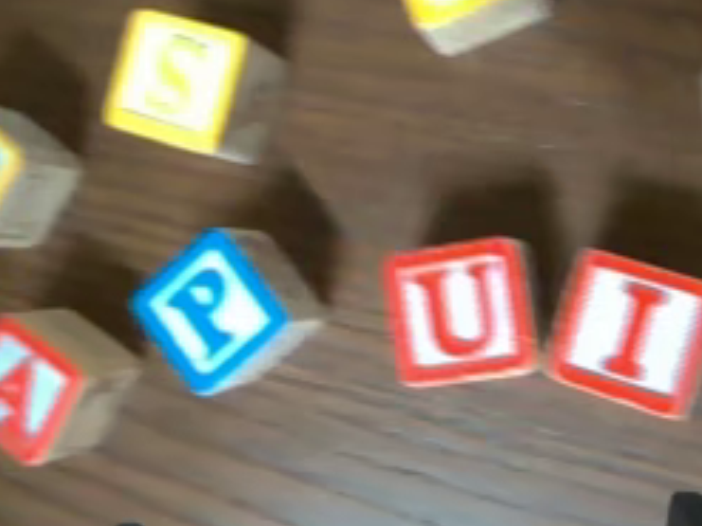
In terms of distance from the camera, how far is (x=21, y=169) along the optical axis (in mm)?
239

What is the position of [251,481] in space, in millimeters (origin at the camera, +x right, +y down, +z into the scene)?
(-27, 59, 251)

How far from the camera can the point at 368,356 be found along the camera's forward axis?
0.795ft

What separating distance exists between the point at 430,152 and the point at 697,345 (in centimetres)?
8.4

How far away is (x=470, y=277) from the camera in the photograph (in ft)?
0.672

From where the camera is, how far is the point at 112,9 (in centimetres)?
26.5

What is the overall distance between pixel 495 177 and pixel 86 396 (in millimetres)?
118

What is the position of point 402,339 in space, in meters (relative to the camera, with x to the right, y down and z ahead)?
(0.012, 0.017, 0.209)

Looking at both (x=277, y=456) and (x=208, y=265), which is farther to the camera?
(x=277, y=456)

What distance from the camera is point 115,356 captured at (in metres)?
0.253

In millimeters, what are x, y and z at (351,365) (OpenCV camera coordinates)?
(0, 27, 244)

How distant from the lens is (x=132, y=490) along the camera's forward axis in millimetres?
262

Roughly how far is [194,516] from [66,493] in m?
0.040

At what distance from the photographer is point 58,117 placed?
0.269 m

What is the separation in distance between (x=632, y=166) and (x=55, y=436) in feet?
0.521

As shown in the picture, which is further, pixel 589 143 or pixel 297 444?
pixel 297 444

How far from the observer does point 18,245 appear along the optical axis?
265 millimetres

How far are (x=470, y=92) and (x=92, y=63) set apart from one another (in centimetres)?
11.0

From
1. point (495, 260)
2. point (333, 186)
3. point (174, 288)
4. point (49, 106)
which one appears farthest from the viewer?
point (49, 106)

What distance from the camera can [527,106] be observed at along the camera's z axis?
0.231 m

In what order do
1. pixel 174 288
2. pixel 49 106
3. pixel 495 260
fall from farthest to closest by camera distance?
pixel 49 106 → pixel 174 288 → pixel 495 260

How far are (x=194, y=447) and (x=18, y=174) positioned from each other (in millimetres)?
86
